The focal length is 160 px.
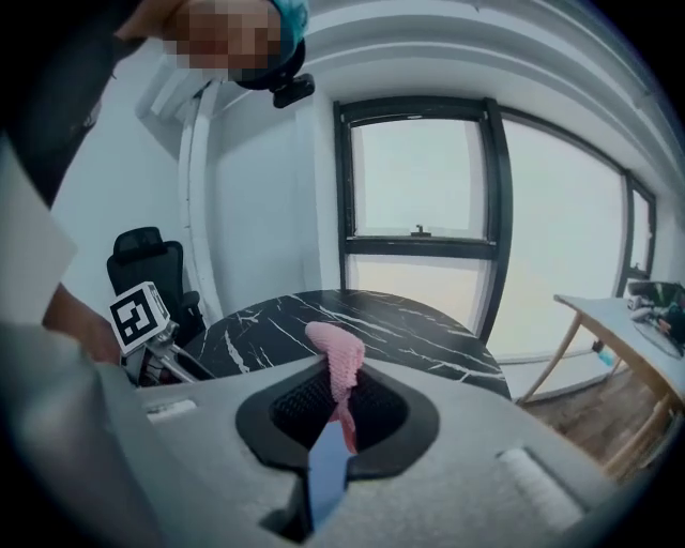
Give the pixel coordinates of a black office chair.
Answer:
[146,257]

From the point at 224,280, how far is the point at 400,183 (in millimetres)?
1303

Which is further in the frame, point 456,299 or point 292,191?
point 456,299

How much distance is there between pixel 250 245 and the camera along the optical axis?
821mm

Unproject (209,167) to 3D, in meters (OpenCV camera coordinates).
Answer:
(-0.878, -0.696, 0.752)

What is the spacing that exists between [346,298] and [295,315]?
215 mm

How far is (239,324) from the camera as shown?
449mm

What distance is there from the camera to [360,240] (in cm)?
92.8

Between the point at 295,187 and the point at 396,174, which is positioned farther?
the point at 396,174

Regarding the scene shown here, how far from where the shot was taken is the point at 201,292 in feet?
2.388

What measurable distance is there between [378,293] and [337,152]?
81.0 centimetres

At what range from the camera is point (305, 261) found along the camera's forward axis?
0.730 meters

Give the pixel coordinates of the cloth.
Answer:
(337,359)

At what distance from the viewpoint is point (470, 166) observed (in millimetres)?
681

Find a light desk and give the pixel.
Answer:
(621, 322)

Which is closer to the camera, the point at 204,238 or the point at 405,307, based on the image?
the point at 405,307

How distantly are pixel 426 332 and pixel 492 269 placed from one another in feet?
2.343

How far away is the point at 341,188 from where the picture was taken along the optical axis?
2.779 ft

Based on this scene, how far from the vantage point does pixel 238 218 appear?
2.642 ft

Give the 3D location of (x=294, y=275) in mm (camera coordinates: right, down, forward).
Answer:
(-242, 7, 775)
